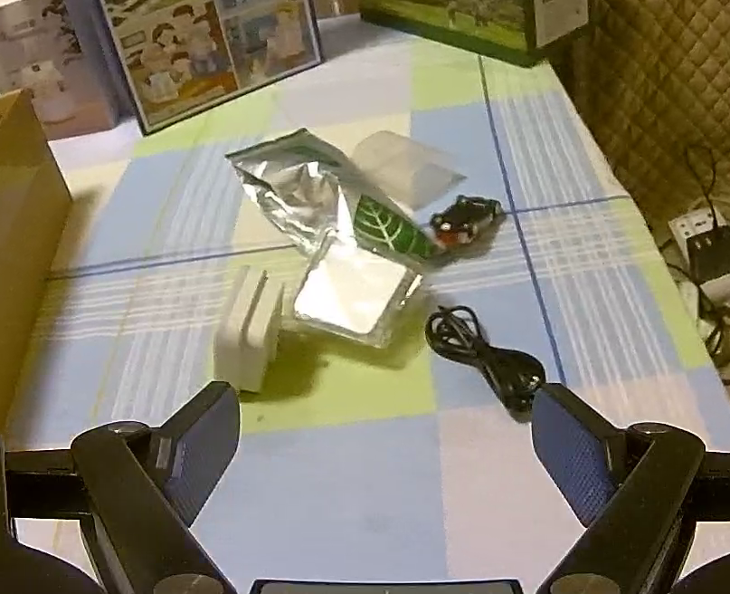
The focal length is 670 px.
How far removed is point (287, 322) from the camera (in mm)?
457

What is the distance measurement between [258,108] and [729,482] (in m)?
0.672

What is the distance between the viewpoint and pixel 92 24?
26.22 inches

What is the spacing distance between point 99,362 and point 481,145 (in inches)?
14.19

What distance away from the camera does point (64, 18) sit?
2.051ft

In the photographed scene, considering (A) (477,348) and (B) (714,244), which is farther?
(B) (714,244)

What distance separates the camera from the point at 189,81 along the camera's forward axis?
682 mm

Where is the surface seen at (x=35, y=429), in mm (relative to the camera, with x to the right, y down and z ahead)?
(-226, 95, 423)

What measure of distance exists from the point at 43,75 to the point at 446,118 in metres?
0.450

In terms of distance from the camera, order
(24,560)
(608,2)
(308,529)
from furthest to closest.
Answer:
(608,2) > (308,529) > (24,560)

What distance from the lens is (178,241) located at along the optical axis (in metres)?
0.549

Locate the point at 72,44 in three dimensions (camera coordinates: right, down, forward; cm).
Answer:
(-31.8, -26.5, 64.8)

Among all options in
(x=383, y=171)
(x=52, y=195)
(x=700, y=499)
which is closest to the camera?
(x=700, y=499)

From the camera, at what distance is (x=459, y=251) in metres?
0.480

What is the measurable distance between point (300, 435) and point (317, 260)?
4.45 inches

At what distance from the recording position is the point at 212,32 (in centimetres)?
66.0

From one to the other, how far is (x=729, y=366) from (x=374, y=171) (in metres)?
0.497

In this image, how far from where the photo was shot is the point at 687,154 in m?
0.879

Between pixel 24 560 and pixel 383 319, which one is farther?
pixel 383 319

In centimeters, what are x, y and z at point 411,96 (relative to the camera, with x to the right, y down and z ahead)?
(4.6, -19.9, 65.4)

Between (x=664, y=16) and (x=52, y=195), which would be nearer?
(x=52, y=195)

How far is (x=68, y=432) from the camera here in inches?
16.40

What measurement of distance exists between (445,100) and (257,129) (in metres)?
0.190
